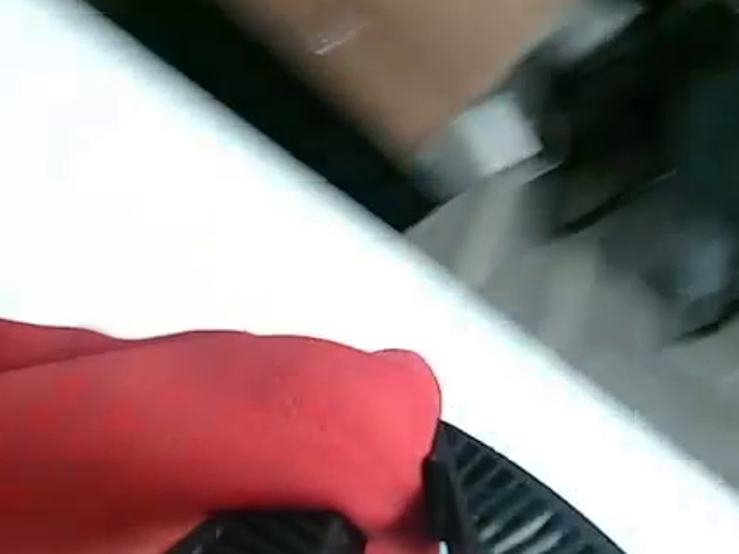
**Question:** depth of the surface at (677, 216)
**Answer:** about 7.0 feet

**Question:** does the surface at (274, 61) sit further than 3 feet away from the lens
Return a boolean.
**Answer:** true

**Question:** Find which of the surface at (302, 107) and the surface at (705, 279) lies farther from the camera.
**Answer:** the surface at (705, 279)

